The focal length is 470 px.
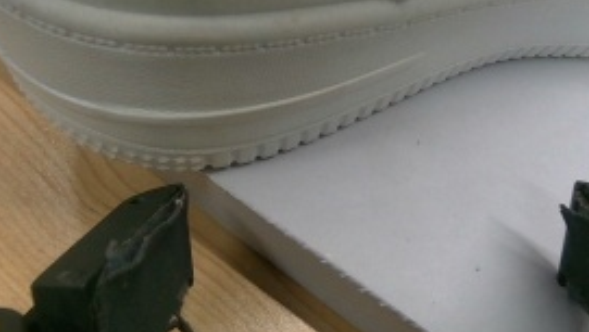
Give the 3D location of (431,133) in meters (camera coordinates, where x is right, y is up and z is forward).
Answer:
(0.035, 0.008, 0.119)

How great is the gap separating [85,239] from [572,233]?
0.081 metres

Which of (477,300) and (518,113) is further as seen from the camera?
(518,113)

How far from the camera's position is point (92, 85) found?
8.6cm

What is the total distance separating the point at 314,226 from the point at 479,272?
0.120ft

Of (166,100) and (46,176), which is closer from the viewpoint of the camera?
(166,100)

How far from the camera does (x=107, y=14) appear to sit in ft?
0.251

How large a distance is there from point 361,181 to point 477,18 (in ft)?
0.148

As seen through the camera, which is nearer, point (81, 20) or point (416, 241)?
point (81, 20)

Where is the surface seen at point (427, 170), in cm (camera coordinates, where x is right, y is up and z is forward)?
(3.2, -0.1, 11.2)

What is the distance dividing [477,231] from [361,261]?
2.8 centimetres

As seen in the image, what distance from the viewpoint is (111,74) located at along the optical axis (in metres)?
0.083

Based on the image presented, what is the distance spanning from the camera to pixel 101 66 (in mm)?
82

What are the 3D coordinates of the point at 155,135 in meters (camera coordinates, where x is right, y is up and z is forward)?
(-0.027, 0.006, 0.094)

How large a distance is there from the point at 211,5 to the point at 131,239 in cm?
3.8

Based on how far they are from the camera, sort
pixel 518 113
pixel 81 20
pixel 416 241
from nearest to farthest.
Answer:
pixel 81 20 < pixel 416 241 < pixel 518 113

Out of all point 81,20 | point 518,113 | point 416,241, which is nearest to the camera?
point 81,20

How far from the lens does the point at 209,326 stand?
107mm

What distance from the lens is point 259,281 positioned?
0.113m

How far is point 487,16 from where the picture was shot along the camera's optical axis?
0.106m

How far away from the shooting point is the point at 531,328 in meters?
0.090

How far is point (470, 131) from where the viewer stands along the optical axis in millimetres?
120

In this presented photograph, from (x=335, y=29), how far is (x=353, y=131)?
0.116 feet
